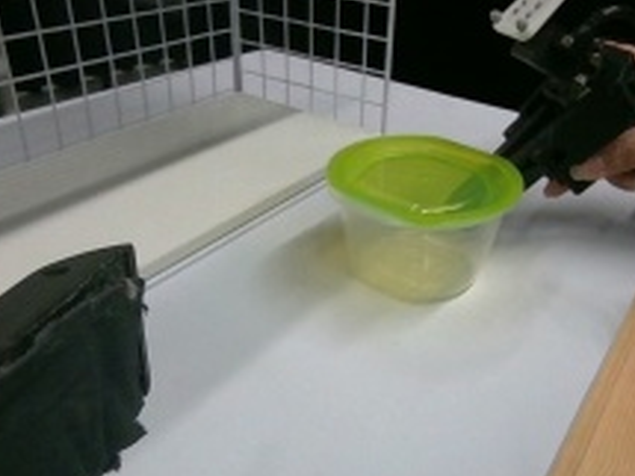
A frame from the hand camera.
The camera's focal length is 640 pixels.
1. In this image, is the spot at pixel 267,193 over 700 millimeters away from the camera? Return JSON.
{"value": false}
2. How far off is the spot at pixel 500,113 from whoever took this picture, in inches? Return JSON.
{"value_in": 24.1}
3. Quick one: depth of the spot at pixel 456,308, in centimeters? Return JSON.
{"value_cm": 34.2}
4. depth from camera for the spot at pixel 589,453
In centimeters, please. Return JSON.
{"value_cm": 28.3}
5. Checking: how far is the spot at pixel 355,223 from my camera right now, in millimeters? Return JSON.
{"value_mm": 344}
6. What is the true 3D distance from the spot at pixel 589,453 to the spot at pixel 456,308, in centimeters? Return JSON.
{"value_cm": 10.0}
